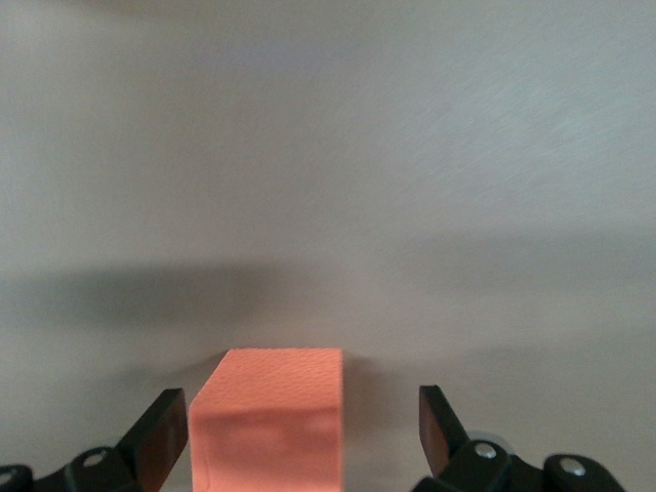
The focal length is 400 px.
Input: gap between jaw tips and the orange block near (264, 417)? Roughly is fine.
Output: About 3 centimeters straight-line.
